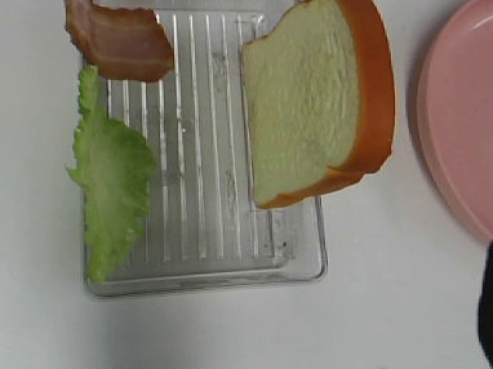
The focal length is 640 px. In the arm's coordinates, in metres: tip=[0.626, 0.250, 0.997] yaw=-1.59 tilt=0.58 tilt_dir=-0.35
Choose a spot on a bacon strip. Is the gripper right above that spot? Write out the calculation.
Bacon strip: at (125, 41)
Spot straight below the gripper: (120, 253)
Error right in the image ≈ -0.001 m
Error up in the image ≈ 0.132 m
Image right, in the arm's axes = (cos(yaw), sin(yaw)) = (cos(-1.59), sin(-1.59)) = (-0.019, -1.000)
Image up, in the arm's axes = (-sin(yaw), cos(yaw)) = (1.000, -0.019)
Move = error right × image right + error up × image up = -0.001 × (-0.019, -1.000) + 0.132 × (1.000, -0.019) = (0.132, -0.002) m
Target = tip + move = (0.626, 0.250) + (0.132, -0.002) = (0.758, 0.248) m
Length of the move = √(0.132² + (-0.002)²) = 0.132 m
Lined up (within 0.02 m)? 0.132 ≥ 0.02, so no
